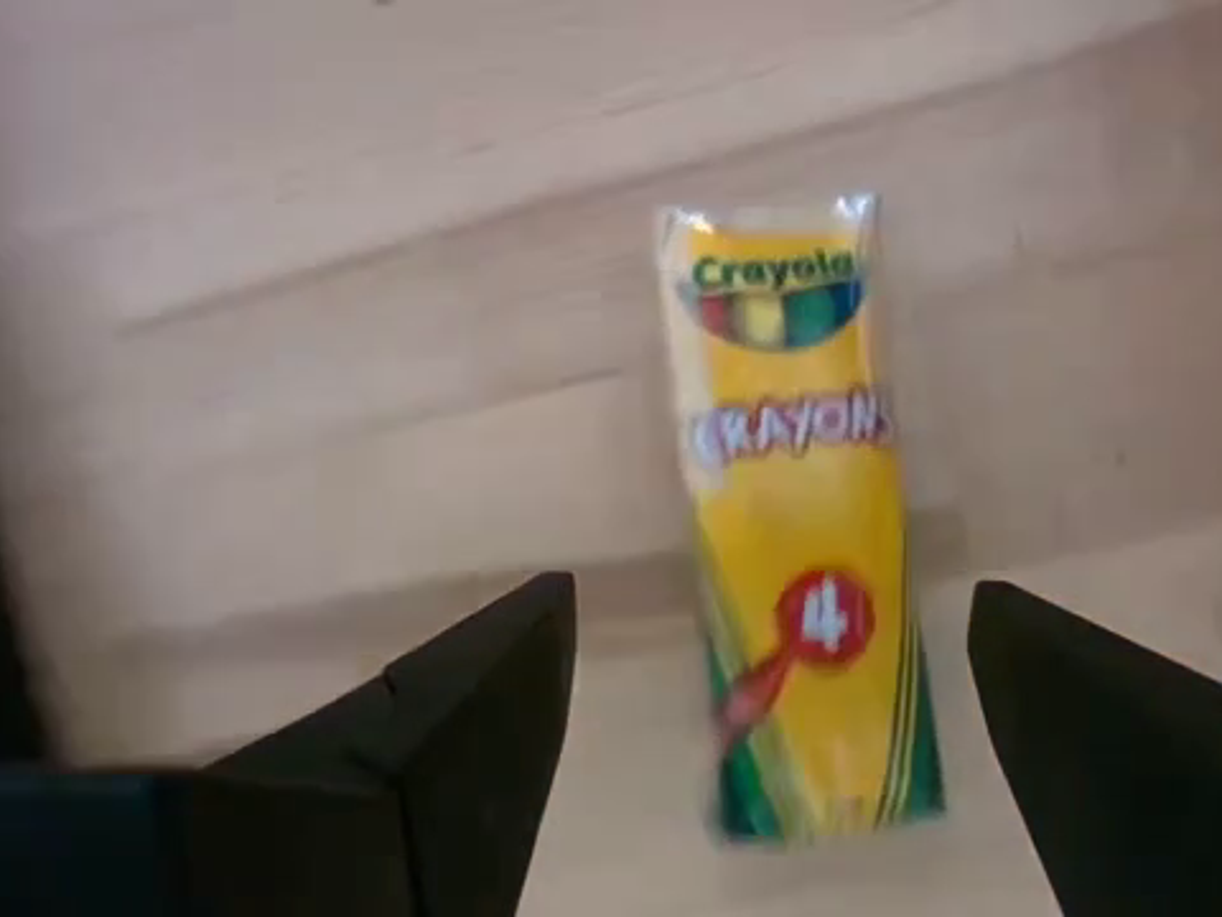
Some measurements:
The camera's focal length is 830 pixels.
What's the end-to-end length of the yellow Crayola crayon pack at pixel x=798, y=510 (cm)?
Approx. 9.6 cm
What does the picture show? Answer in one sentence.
A small yellow and green pack of Crayola crayons lies on a light wooden surface between the dark fingers of my gripper.
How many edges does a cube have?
Twelve edges
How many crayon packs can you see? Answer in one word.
One
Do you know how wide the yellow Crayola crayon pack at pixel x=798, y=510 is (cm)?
Approx. 3.2 cm
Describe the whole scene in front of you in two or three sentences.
I'm looking down at a pale wooden surface with visible grain lines. A yellow and green Crayola crayon pack with a red circle on it lies there, and the two black fingers of my gripper reach in from the bottom on either side of its lower end. The image is somewhat blurry.
